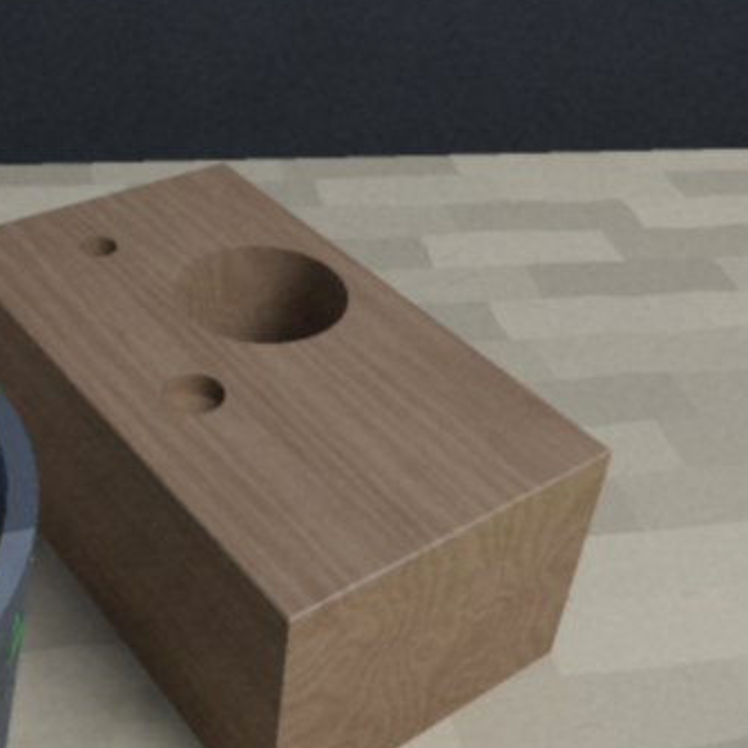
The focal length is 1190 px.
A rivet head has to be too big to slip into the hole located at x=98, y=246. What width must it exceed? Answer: About 0.3 inches
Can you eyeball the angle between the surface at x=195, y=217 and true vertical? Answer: About 90 degrees
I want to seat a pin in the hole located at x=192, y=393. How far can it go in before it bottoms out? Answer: About 0.2 inches
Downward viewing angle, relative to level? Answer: About 37 degrees
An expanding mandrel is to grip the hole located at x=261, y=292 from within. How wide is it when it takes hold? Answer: About 1.5 inches
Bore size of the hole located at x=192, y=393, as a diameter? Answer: About 0.5 inches
